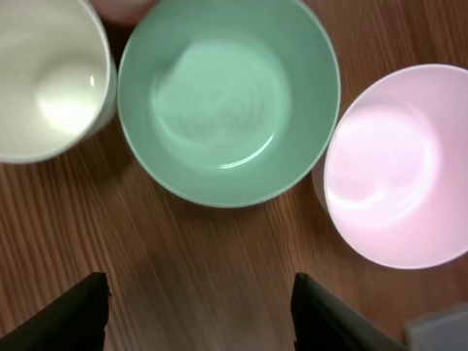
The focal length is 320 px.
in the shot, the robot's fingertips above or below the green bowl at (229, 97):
below
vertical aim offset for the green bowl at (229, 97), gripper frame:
up: 1 inch
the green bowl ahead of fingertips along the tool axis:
6 inches
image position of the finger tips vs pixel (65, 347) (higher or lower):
higher
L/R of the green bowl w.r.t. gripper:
right
